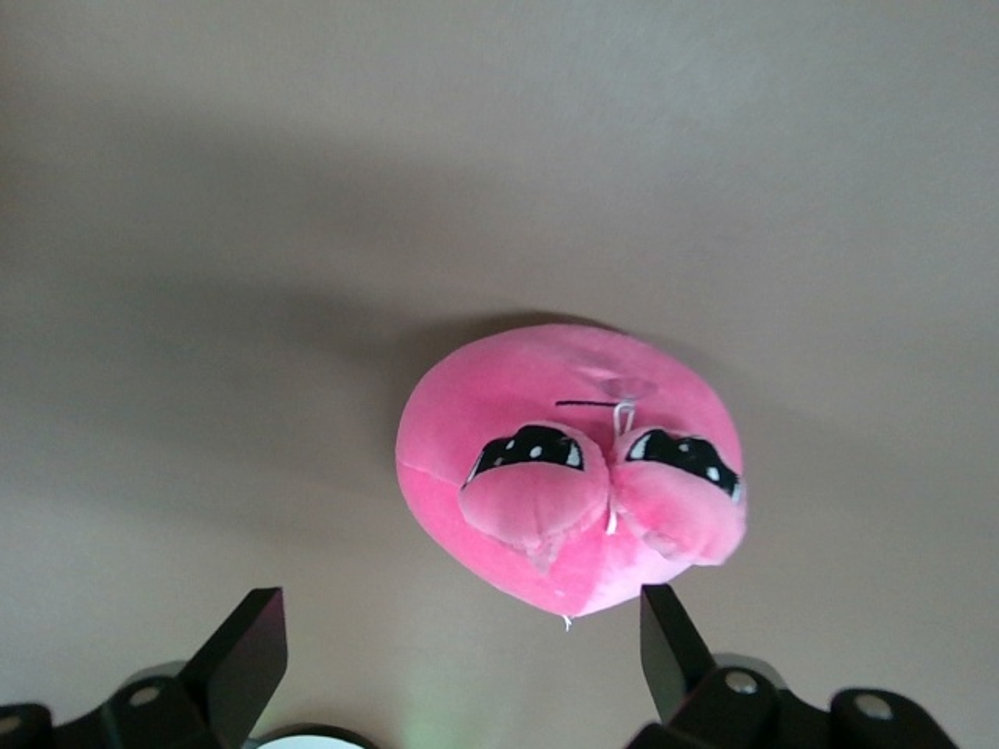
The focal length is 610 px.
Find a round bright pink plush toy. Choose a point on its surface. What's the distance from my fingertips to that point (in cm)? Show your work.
Where the fingertips would meet: pixel (463, 596), depth: about 16.4 cm
Round bright pink plush toy: pixel (570, 461), depth: about 22.3 cm
Forward = object depth - fingertip depth = 22.3 - 16.4 = 5.9 cm
Right of the fingertips: about 3.6 cm
Down from the fingertips: about -2.9 cm
Straight-line distance = sqrt(forward^2 + right^2 + down^2) = sqrt(5.9^2 + 3.6^2 + (-2.9)^2) = 7.5 cm
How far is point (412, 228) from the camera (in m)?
0.35
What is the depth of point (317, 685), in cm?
50.3
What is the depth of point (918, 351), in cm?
37.9
